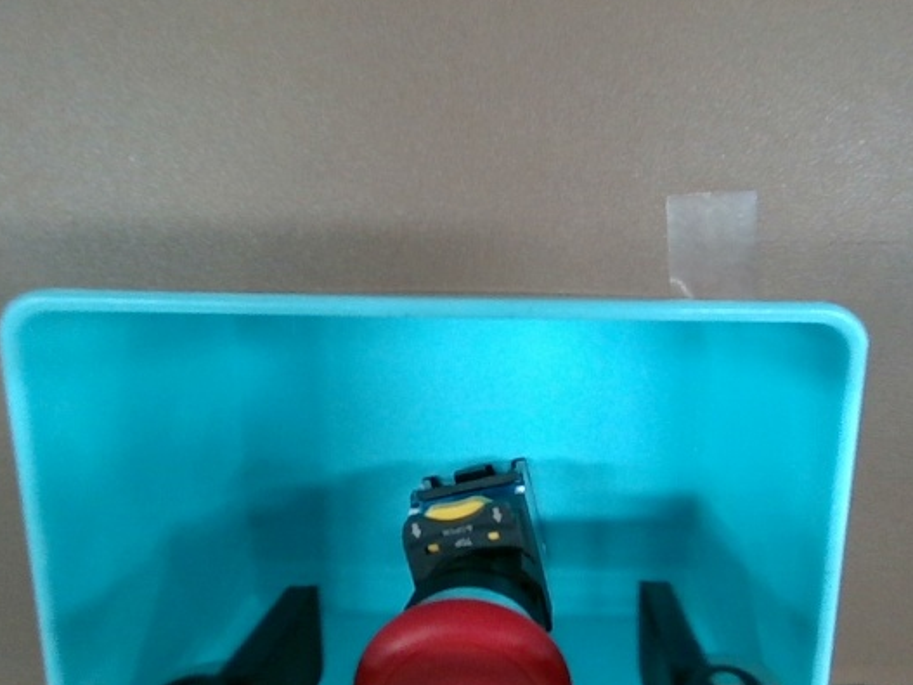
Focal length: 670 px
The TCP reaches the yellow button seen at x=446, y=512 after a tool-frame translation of eight millimetres left, twenty-six millimetres up and six millimetres back.
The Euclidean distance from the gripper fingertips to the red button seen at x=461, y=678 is fifty-two millimetres.
